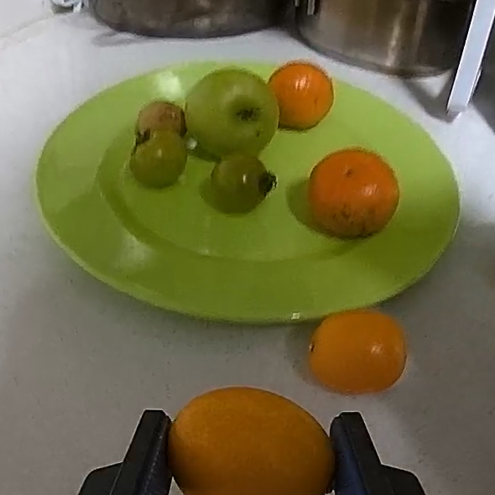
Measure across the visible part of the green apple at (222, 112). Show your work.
Real size ≈ 4.8 cm
Edges: (185, 112), (278, 112)
Apparent size = 278 − 185 = 93 px
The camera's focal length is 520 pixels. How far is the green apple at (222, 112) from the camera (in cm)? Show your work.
Depth = focal length × real size / apparent size = 520 × 4.8 / 93 = 26.8 cm
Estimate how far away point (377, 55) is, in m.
0.378
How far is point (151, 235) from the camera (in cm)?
23.3
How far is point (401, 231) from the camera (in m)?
0.238
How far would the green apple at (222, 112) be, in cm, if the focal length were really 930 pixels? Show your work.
Depth = focal length × real size / apparent size = 930 × 4.8 / 93 = 48.0 cm
